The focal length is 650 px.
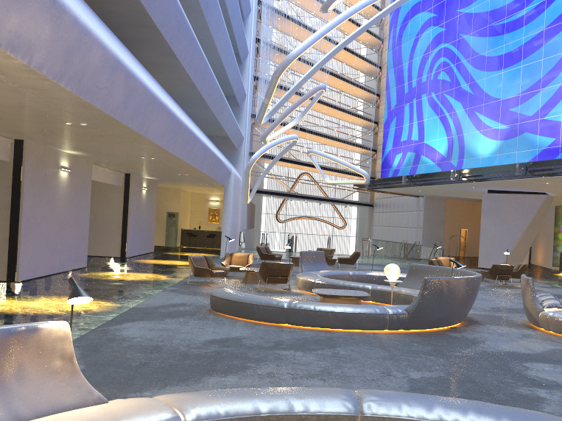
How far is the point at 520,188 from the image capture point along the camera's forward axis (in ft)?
103

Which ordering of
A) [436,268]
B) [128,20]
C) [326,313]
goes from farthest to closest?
[128,20] > [436,268] > [326,313]

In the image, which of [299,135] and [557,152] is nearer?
[557,152]

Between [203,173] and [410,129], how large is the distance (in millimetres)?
17756

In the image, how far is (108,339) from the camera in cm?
932

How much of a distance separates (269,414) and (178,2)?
1250 cm

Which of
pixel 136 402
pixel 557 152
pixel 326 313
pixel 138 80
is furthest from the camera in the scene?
pixel 557 152

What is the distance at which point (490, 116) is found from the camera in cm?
3068

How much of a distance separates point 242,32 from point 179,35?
18.9 meters

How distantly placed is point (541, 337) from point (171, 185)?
1063 inches

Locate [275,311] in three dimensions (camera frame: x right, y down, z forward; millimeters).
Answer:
(-98, 1745, 11232)

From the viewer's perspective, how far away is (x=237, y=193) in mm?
36285

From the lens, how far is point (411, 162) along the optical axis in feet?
125

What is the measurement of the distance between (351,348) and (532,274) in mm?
23994

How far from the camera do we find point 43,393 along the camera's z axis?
14.9 feet

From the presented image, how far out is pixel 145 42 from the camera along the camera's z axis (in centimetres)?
1907

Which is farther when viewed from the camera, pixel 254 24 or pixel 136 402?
pixel 254 24

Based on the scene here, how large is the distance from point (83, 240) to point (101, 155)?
3115 millimetres

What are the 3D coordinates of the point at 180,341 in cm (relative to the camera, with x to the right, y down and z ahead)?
(-145, 188, 946)

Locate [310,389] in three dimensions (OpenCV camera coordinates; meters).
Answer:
(0.24, 1.48, 5.35)

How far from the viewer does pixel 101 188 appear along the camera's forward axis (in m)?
26.9

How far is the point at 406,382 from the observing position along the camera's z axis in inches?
297
